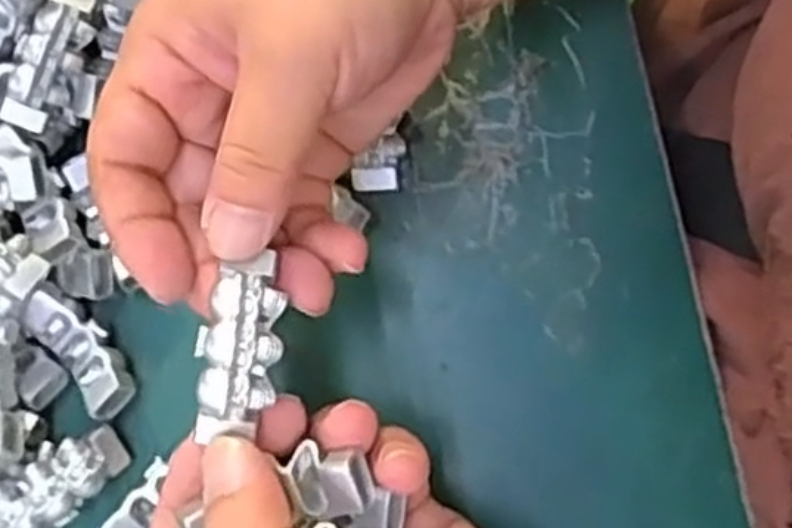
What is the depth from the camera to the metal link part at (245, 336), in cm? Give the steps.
Opposite edges: (263, 250), (249, 438)
Actual size parallel to the image plane ≈ 4.7 cm
Size in pixels = √((263 − 249)² + (438 − 250)²) = 189 px
Focal length ≈ 960 px
Distance = focal length × actual size / size in pixels = 960 × 4.7 / 189 = 23.9 cm
